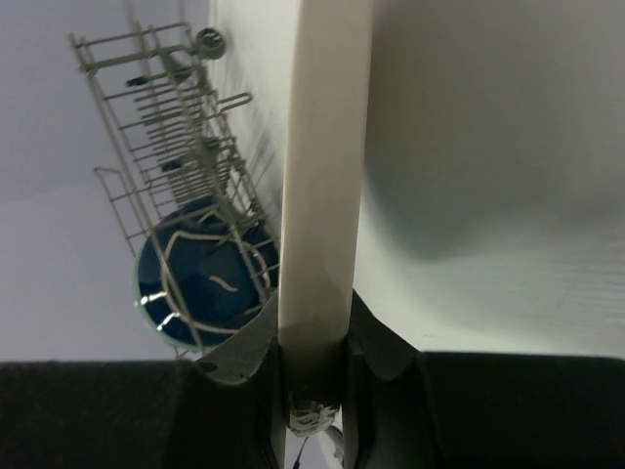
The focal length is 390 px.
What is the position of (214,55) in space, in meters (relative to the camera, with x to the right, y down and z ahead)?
(-0.119, -0.211, 0.442)

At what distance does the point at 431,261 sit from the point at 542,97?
0.395ft

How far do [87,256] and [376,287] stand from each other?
0.796m

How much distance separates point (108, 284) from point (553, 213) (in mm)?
937

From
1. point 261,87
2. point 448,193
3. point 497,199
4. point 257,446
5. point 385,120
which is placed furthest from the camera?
point 261,87

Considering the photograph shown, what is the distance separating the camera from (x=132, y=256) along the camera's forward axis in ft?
2.957

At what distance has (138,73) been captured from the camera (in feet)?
1.766

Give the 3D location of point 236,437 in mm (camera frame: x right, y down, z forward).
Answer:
(-13, 32, 61)

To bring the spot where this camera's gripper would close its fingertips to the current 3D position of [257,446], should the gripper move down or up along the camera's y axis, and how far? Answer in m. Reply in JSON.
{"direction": "down", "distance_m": 0.020}

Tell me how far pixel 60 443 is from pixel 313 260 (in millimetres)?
69

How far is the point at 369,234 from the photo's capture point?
0.301m

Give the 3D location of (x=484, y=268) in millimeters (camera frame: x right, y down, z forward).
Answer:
(85, 16, 194)

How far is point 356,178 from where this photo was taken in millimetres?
92

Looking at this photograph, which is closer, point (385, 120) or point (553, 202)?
point (553, 202)

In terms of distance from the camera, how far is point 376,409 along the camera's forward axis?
2.54 inches

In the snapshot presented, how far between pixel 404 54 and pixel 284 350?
15.7 cm

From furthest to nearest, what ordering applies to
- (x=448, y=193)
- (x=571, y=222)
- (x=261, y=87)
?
1. (x=261, y=87)
2. (x=448, y=193)
3. (x=571, y=222)

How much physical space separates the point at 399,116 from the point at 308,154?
13.7 centimetres

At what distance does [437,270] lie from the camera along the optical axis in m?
0.232

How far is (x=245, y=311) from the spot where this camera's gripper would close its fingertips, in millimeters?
300

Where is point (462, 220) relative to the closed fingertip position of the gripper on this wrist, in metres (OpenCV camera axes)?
(0.076, -0.032, 0.047)

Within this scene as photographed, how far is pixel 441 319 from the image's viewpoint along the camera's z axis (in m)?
0.247

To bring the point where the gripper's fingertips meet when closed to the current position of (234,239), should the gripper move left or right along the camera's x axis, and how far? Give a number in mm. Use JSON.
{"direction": "left", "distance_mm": 92}

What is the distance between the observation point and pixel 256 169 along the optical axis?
0.560m

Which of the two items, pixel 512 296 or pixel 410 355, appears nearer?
pixel 410 355

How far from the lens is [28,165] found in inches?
26.87

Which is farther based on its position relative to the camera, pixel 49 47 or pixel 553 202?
pixel 49 47
